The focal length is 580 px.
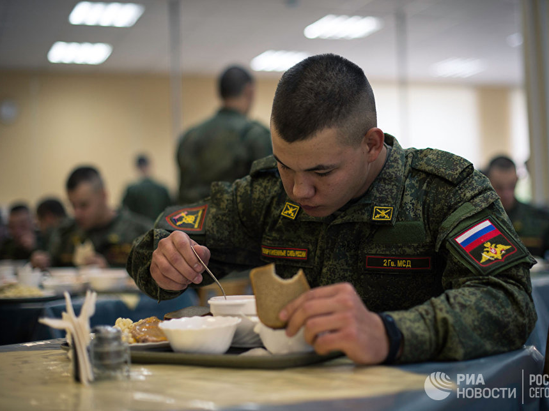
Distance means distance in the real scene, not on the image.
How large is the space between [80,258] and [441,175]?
2.31 metres

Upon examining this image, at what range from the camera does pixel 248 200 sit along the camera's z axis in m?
1.52

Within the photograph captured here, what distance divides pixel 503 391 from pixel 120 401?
592 mm

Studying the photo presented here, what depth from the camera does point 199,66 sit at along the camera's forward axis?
8437mm

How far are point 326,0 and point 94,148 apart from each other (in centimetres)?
436

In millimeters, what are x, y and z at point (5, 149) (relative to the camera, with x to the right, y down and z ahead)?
(-3886, -817, 8335)

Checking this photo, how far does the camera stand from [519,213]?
353 centimetres

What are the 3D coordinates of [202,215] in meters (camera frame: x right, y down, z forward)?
(-0.19, 0.03, 1.52)

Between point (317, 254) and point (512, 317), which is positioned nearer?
point (512, 317)

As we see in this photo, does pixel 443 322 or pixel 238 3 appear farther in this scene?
pixel 238 3

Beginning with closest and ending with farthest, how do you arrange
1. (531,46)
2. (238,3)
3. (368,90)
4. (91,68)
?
(368,90) → (531,46) → (238,3) → (91,68)

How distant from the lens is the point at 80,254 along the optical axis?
3091 mm

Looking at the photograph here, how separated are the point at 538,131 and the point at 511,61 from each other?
15.3ft

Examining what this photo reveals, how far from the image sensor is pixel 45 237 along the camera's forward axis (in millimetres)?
5058

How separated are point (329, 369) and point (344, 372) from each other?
0.03 meters

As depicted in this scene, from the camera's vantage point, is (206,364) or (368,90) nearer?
(206,364)

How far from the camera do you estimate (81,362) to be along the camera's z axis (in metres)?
0.87

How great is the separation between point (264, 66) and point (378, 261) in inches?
300

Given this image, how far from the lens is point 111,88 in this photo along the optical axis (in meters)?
8.76

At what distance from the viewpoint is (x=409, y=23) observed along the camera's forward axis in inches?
274

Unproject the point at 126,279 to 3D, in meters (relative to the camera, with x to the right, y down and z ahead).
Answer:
(-0.65, 0.32, 2.53)

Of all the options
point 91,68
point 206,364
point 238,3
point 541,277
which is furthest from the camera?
point 91,68

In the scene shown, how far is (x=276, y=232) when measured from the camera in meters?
1.46
